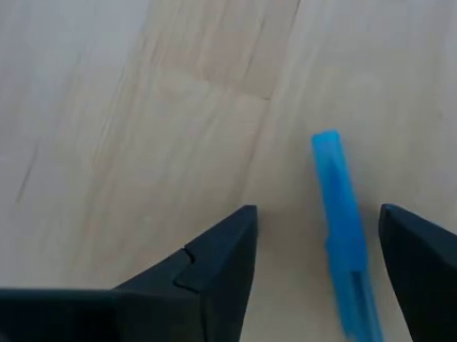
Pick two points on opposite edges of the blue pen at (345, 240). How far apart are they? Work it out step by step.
True size ≈ 1.2 cm
Opposite edges: (326, 244), (365, 237)
Apparent size = sqrt((365 - 326)^2 + (244 - 237)^2) = 40 px
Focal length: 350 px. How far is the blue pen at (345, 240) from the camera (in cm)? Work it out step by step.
Distance = focal length * true size / apparent size = 350 * 1.2 / 40 = 10.5 cm
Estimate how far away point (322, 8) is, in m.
0.117
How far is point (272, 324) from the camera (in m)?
0.111
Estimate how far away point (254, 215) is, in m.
0.098
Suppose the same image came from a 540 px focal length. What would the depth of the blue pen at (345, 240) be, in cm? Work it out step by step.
Distance = focal length * true size / apparent size = 540 * 1.2 / 40 = 16.2 cm
